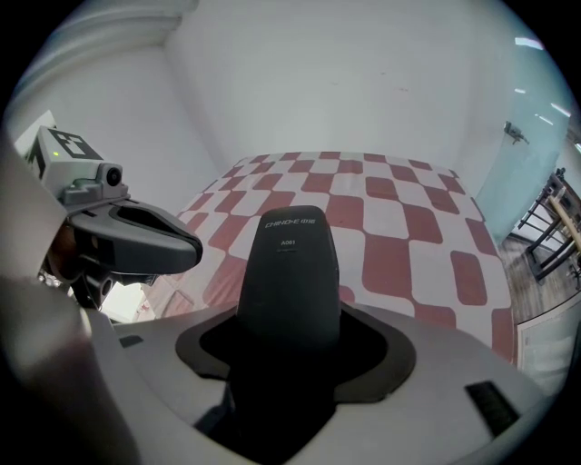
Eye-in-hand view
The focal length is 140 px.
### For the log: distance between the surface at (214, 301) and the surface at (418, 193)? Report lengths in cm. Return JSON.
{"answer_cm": 41.6}

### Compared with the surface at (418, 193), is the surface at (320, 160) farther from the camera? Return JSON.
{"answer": true}

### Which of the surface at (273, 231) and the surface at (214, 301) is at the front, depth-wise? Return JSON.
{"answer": "surface at (273, 231)"}

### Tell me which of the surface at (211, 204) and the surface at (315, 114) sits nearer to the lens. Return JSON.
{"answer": "surface at (211, 204)"}

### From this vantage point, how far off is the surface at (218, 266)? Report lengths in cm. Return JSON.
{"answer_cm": 20.7}

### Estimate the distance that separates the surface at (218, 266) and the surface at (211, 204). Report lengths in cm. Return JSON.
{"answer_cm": 21.7}

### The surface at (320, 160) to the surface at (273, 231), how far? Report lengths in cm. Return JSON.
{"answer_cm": 36.1}

